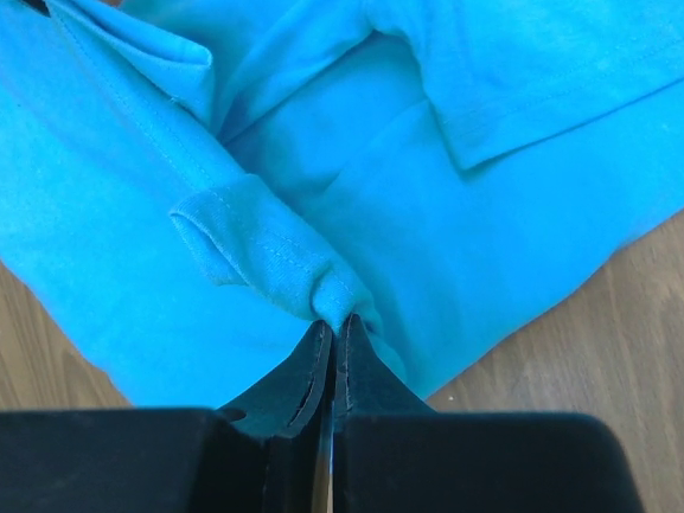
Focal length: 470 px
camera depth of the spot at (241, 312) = 19.8 centimetres.
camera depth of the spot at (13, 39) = 19.3 centimetres.
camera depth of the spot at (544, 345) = 18.4 centimetres.
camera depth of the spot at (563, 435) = 3.2 centimetres.
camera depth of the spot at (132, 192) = 20.3 centimetres.
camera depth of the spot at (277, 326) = 19.4 centimetres.
